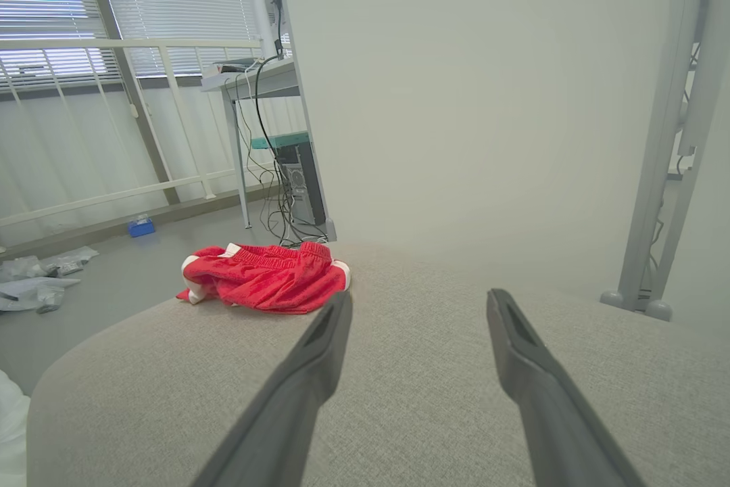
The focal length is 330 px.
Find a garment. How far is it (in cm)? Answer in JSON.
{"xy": [266, 277], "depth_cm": 40.8}
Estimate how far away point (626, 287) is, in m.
0.591
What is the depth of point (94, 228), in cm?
168.2
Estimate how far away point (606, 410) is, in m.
0.232
